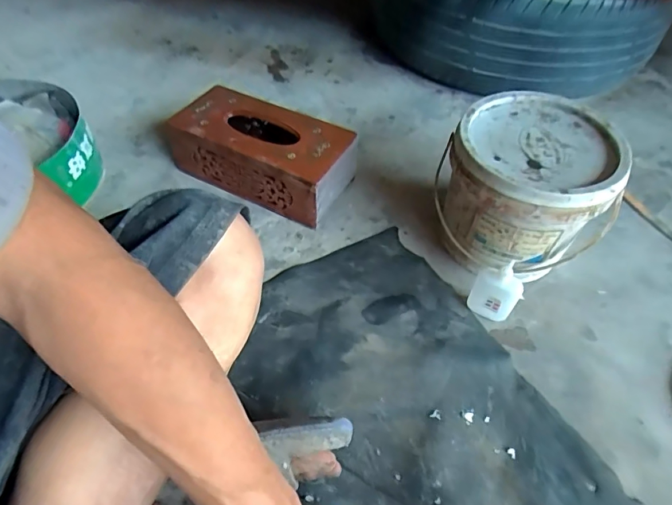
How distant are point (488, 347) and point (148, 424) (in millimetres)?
409

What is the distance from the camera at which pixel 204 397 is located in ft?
0.852

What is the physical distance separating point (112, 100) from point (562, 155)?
0.804 meters

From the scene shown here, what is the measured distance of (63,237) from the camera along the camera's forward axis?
0.226 m

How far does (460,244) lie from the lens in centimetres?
58.4

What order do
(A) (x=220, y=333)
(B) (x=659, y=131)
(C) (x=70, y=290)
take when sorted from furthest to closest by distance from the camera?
(B) (x=659, y=131) → (A) (x=220, y=333) → (C) (x=70, y=290)

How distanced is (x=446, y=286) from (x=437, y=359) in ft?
0.360

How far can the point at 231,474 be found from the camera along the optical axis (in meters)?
0.273

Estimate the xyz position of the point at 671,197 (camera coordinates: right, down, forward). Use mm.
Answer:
(518, -85, 688)

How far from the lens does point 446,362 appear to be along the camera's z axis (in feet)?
1.689

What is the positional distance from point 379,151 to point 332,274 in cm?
27.1

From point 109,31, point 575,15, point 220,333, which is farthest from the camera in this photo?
point 109,31

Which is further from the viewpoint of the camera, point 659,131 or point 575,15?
point 659,131

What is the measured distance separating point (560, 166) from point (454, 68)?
0.419 metres

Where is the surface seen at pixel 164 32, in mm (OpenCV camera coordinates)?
(-389, -499, 1009)

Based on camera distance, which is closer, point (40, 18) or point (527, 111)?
point (527, 111)

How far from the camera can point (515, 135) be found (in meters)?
0.525

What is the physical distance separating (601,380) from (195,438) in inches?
18.42

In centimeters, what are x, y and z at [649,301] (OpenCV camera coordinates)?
(41.1, 6.4, 58.2)

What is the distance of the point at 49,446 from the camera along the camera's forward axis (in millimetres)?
301

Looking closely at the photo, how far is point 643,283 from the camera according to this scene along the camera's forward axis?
0.602 meters

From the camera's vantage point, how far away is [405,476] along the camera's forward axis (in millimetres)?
443

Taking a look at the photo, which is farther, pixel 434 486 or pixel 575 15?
pixel 575 15
